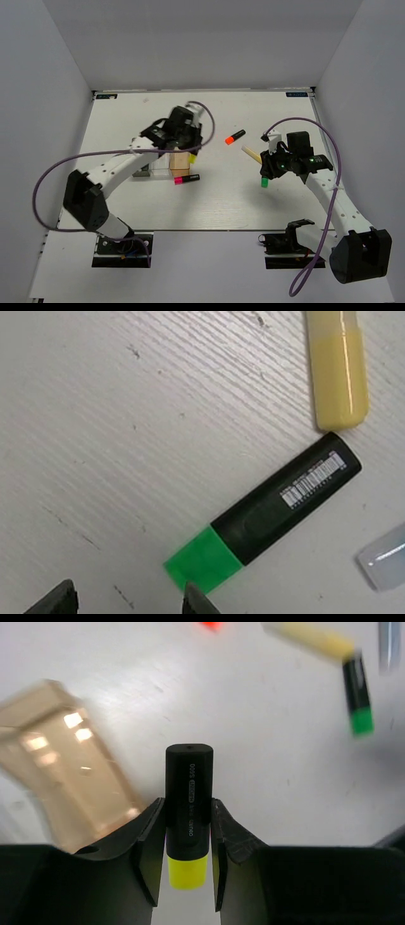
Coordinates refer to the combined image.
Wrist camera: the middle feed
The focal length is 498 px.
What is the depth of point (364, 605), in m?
0.252
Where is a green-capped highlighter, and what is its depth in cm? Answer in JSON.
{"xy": [269, 527], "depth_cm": 23.7}
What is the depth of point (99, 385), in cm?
24.9
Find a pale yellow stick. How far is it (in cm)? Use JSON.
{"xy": [334, 321], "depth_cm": 21.8}
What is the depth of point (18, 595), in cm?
27.4
